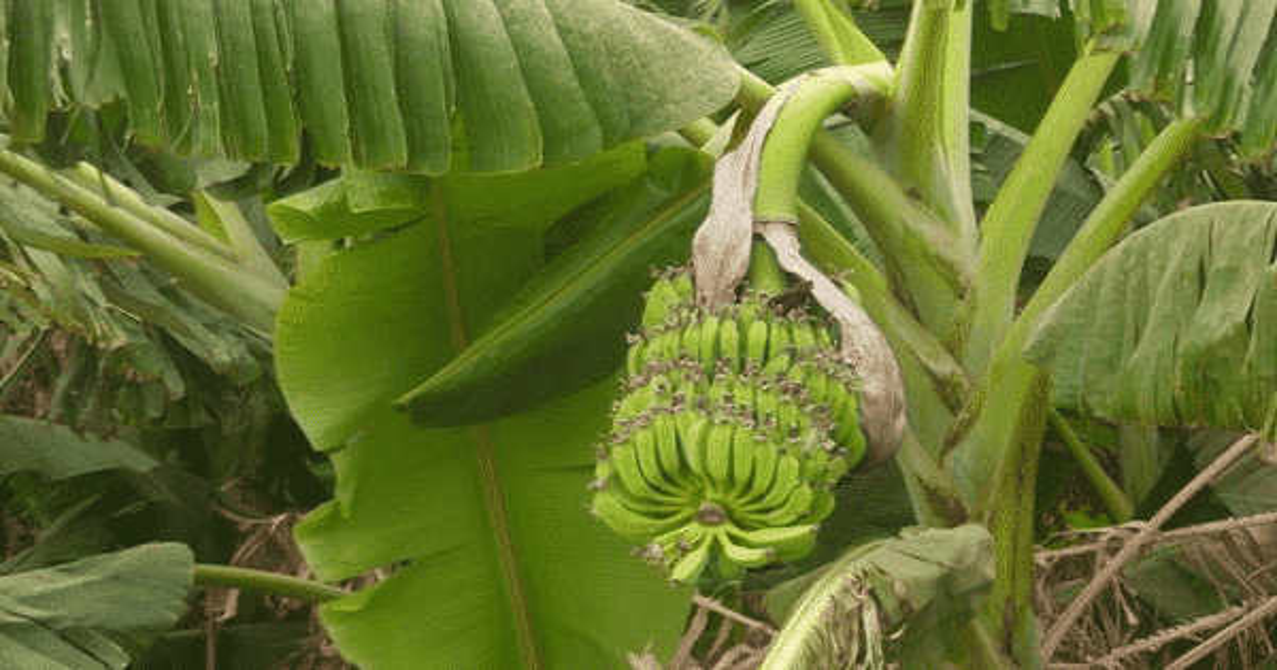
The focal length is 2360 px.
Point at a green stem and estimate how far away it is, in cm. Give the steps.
Position in the image: (1024, 209)
Endpoints: (965, 362), (1088, 56)
Apparent size = sqrt((1088 - 965)^2 + (362 - 56)^2) = 330 px
Real size: about 52.7 cm
Distance = focal length * real size / apparent size = 2360 * 52.7 / 330 = 376.9 cm
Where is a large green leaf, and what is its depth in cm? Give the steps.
Position in the image: (575, 303)
Endpoints: (422, 424), (709, 166)
Apparent size = sqrt((709 - 422)^2 + (424 - 166)^2) = 386 px
Real size: about 63.5 cm
Distance = focal length * real size / apparent size = 2360 * 63.5 / 386 = 388.2 cm
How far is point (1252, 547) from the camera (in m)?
4.437
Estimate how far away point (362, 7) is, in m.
3.436
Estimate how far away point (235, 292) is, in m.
4.798
